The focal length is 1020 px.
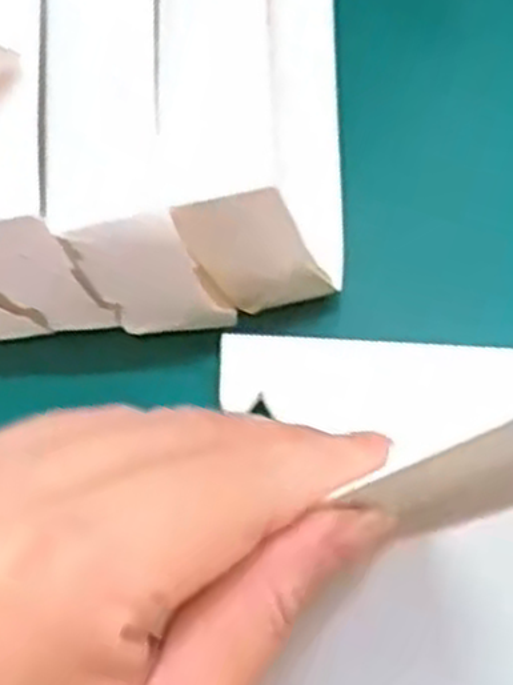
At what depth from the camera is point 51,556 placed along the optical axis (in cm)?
15.1

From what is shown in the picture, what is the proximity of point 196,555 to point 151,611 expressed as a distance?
12 millimetres

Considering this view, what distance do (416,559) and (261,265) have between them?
17.5 cm

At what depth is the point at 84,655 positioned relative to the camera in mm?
150

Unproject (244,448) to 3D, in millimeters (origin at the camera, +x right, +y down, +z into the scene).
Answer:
(-2, 19, 183)

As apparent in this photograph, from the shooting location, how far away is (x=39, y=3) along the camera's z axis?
34.4 cm

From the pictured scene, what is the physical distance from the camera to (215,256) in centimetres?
34.7

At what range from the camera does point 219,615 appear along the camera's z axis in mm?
177

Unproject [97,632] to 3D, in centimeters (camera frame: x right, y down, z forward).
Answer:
(-2.4, 4.4, 15.1)

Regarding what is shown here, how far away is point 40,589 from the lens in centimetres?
14.8

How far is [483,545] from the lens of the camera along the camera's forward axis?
0.628 ft

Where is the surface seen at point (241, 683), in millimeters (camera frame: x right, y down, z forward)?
(-3, 61, 177)

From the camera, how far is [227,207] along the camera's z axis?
32.7 cm

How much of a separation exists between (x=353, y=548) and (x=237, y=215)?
0.16m

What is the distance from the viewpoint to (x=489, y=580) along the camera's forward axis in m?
0.19

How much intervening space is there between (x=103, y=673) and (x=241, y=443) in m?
0.05
